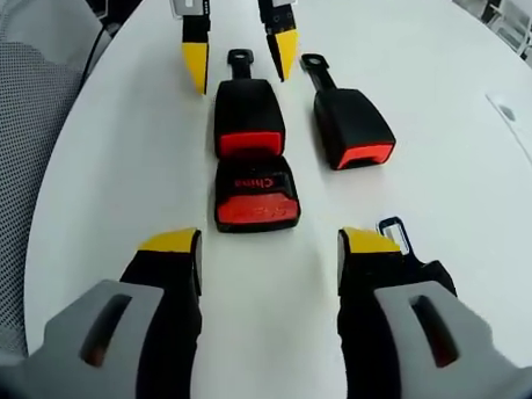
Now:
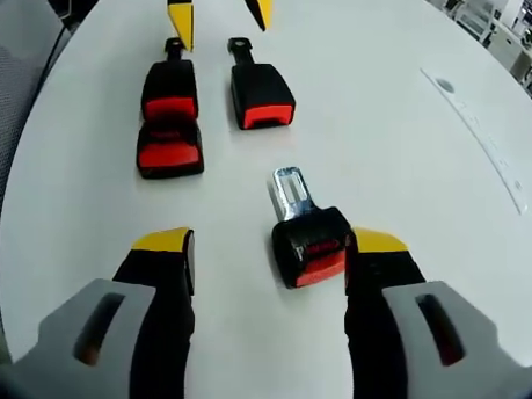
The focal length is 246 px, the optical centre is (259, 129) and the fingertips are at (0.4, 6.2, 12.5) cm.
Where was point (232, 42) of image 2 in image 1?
[305, 59]
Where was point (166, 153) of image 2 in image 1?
[257, 207]
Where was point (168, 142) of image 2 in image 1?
[259, 193]
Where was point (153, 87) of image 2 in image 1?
[226, 116]
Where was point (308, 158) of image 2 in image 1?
[405, 202]
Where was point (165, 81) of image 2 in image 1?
[240, 109]
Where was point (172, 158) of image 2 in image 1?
[265, 213]
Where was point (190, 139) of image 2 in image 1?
[285, 188]
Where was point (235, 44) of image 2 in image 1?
[310, 62]
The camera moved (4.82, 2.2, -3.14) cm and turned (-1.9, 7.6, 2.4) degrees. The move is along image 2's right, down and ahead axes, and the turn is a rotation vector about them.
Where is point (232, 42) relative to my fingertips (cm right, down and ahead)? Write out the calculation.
In image 1: (305, 59)
Lens distortion: too large to triangulate
Depth by eye ~ 30.3 cm
Right of the camera ~ -3.5 cm
Down from the camera ~ -11.2 cm
From the fingertips = (right, down, depth) - fingertips = (-3.5, -11.2, 30.3) - (0.4, 6.2, 12.5) = (-3.9, -17.4, 17.8) cm
Would the fingertips close on that exact spot? no
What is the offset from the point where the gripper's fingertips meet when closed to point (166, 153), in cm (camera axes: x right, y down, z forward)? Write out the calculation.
In image 1: (257, 207)
Lens distortion: too large to triangulate
Depth by eye ~ 16.7 cm
Right of the camera ~ -6.7 cm
Down from the camera ~ 1.7 cm
From the fingertips = (right, down, depth) - fingertips = (-6.7, 1.7, 16.7) - (0.4, 6.2, 12.5) = (-7.1, -4.5, 4.2) cm
Would the fingertips close on that exact spot? no
